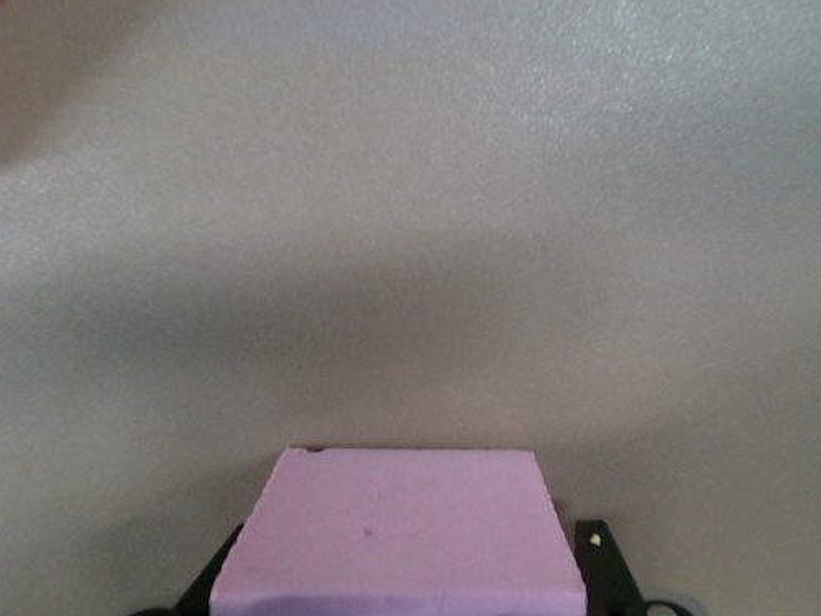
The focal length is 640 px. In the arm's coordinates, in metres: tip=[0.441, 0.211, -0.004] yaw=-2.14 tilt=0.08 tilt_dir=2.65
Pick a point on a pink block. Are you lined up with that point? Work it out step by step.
Pink block: pixel (394, 577)
Where the gripper would land: (423, 533)
Offset right in the picture ~ -0.003 m
Offset up in the picture ~ 0.024 m, after correcting for the viewing angle (in raw pixels, the point is below the landing spot)
Picture right, in the arm's axes = (cos(yaw), sin(yaw)) = (cos(-2.14), sin(-2.14)) = (-0.539, -0.842)
Picture up, in the arm's axes = (-sin(yaw), cos(yaw)) = (0.842, -0.539)
Move = offset right * picture right + offset up * picture up = -0.003 * (-0.539, -0.842) + 0.024 * (0.842, -0.539) = (0.022, -0.010) m
Goal = tip + move = (0.441, 0.211) + (0.022, -0.010) = (0.463, 0.201) m
Distance to move = sqrt(0.022**2 + (-0.010)**2) = 0.024 m
Lined up (within 0.02 m)? 0.024 >= 0.02, so no
